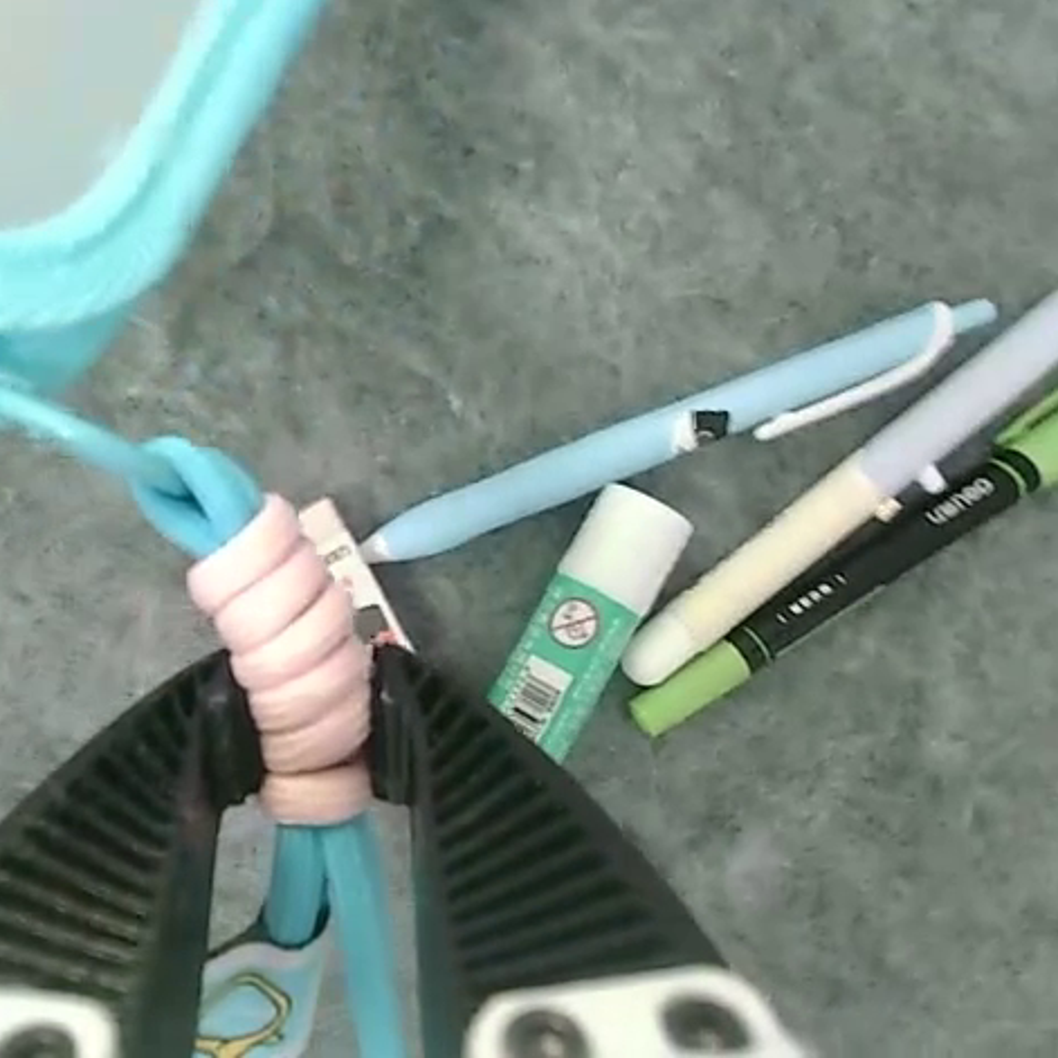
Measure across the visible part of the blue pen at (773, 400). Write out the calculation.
Physical span ~ 15.6 cm
Edges: (364, 557), (995, 315)
Span in the image = sqrt((995 - 364)**2 + (557 - 315)**2) = 676 px
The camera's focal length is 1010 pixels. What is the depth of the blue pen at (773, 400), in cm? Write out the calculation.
Distance = focal length * physical span / span in the image = 1010 * 15.6 / 676 = 23.3 cm
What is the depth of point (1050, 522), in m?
0.234
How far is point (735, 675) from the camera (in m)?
0.224
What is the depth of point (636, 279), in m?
0.232
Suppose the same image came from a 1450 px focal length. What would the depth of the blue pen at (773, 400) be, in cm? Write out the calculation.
Distance = focal length * physical span / span in the image = 1450 * 15.6 / 676 = 33.5 cm
